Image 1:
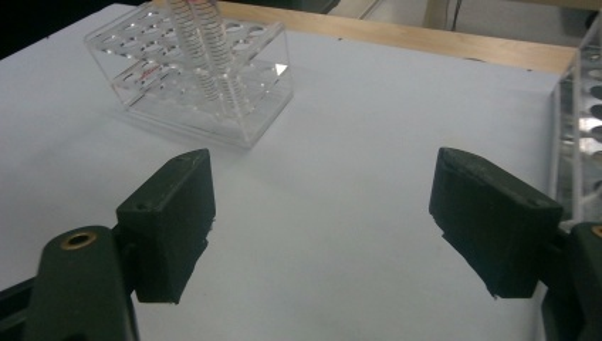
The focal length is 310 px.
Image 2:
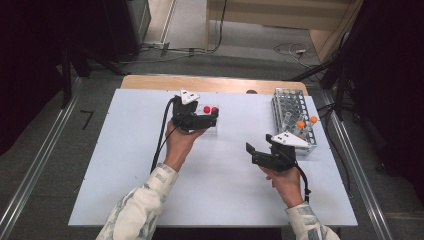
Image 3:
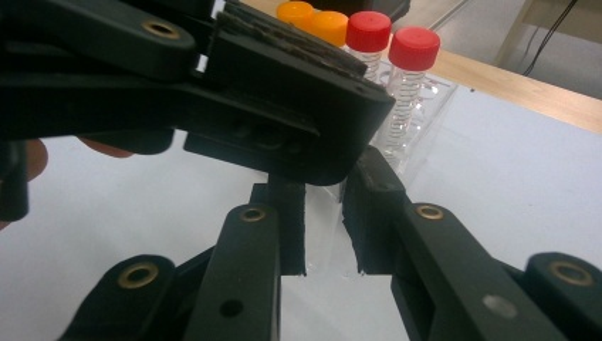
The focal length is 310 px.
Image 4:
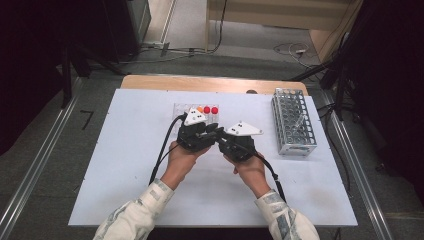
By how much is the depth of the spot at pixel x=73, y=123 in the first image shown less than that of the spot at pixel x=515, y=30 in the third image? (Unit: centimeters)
93.0 cm.
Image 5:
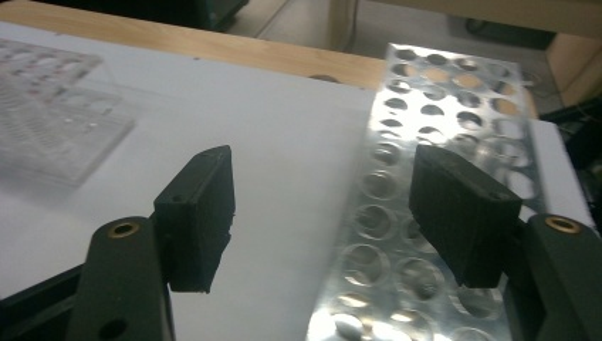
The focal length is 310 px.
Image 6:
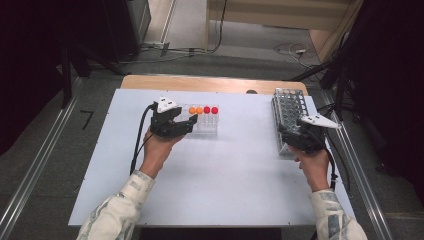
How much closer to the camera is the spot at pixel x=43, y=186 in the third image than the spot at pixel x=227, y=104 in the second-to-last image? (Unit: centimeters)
8.0 cm.
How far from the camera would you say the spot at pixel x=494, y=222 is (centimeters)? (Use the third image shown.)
22.2 cm.
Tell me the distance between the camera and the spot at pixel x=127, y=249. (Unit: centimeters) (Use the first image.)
6.8 cm.
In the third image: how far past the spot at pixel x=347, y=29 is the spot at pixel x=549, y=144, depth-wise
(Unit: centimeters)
12.4 cm.
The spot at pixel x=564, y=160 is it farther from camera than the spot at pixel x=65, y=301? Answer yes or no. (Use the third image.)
Yes.
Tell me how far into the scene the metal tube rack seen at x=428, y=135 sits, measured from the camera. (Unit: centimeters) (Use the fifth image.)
19.1 cm.
